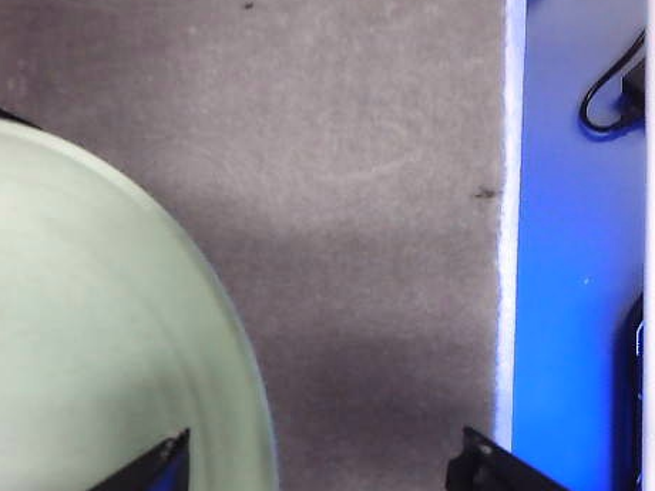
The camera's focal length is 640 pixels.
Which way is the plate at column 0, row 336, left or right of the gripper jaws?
Left

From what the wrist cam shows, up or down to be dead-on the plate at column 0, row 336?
Up

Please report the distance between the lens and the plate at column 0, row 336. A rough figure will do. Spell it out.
Fifteen centimetres

